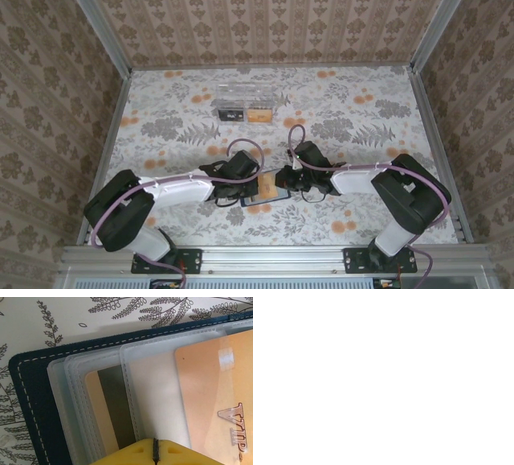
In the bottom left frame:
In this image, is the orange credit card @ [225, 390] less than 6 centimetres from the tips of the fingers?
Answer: yes
